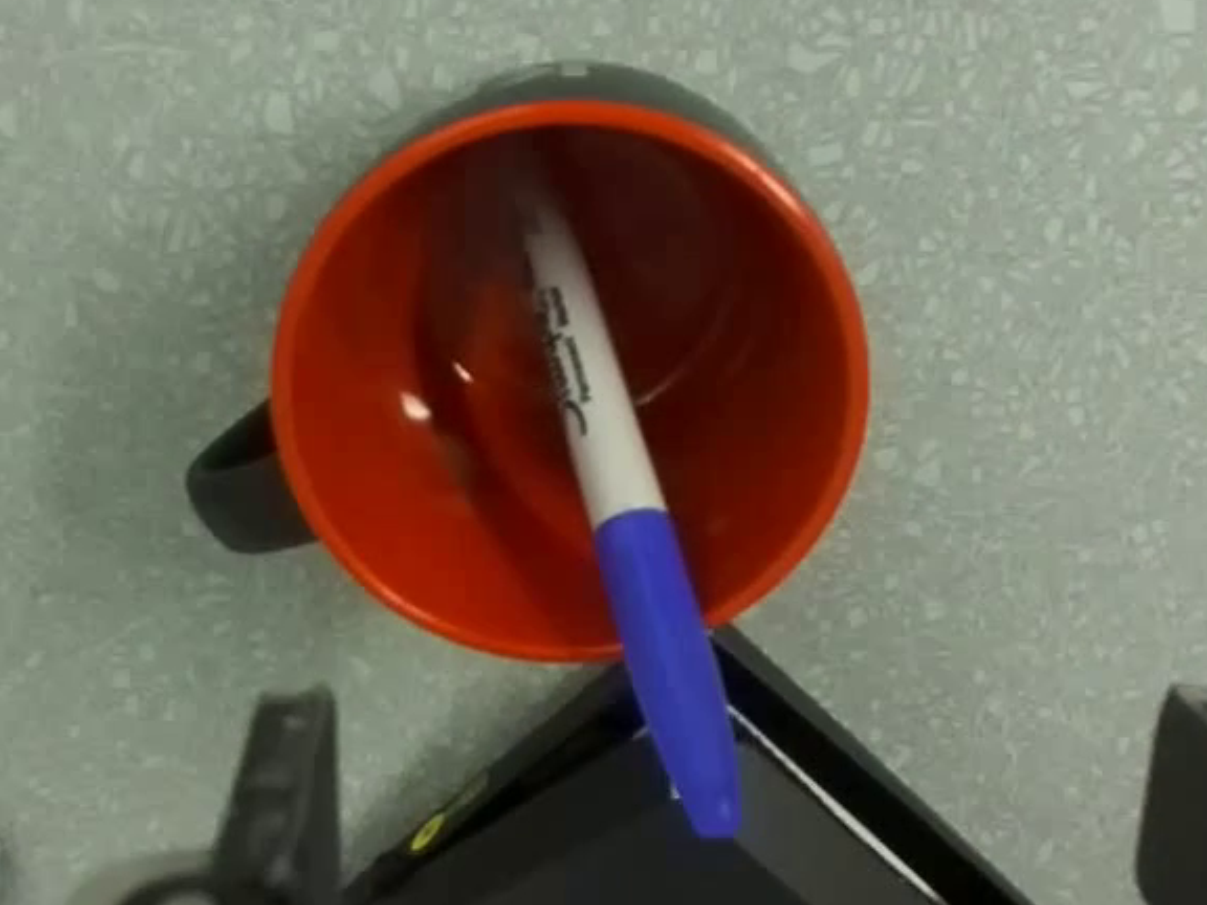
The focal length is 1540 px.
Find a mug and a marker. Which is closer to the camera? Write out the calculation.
Mug: at (399, 461), depth ≈ 27.5 cm
Marker: at (623, 497), depth ≈ 24.1 cm
Comparison: 24.1 < 27.5
Closer: marker
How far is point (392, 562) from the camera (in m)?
0.25
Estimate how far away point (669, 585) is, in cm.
23.3
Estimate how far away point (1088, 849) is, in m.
0.35
